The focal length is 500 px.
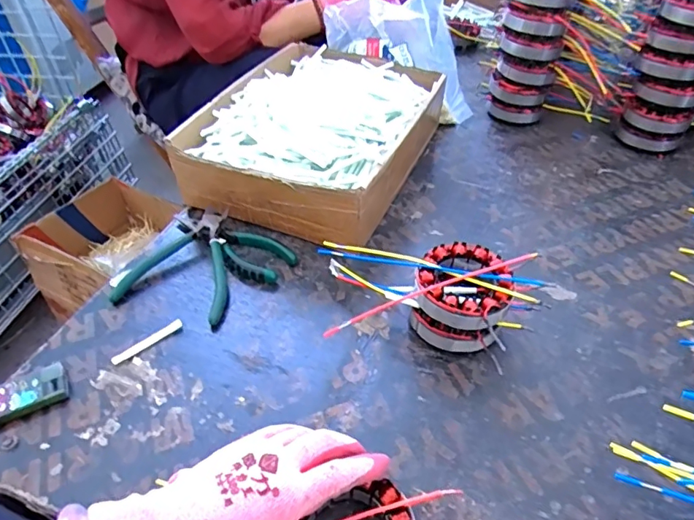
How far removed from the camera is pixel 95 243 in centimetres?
112.2

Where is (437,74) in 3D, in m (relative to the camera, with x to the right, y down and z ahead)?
(0.127, -0.261, 0.693)

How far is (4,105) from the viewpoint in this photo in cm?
117.1

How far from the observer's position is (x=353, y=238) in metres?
0.524

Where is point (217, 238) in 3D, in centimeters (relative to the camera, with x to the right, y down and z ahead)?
(-13.9, -2.3, 53.1)

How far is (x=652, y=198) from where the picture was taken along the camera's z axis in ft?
2.051

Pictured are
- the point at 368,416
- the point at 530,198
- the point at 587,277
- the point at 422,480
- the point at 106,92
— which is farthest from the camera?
the point at 106,92

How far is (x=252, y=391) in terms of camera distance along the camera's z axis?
429 mm

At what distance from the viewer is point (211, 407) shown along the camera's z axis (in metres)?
0.418

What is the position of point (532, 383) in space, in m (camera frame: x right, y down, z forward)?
(0.161, 0.107, 0.430)

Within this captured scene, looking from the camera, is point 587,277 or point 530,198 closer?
point 587,277

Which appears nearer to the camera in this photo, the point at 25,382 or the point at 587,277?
the point at 25,382

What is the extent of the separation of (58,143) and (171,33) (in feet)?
1.453

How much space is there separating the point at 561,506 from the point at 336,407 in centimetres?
18.3

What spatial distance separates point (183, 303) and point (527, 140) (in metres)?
0.535

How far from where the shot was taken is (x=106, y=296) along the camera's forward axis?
19.68 inches

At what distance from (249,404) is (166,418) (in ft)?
0.223

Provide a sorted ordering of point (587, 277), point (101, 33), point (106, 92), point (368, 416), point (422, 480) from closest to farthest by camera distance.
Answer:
point (422, 480) → point (368, 416) → point (587, 277) → point (101, 33) → point (106, 92)

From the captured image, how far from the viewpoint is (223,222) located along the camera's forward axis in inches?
21.86

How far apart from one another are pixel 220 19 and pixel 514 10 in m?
0.459

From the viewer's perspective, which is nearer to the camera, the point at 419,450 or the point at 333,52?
the point at 419,450

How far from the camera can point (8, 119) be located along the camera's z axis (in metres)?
1.180

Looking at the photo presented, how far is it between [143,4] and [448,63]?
0.588 meters
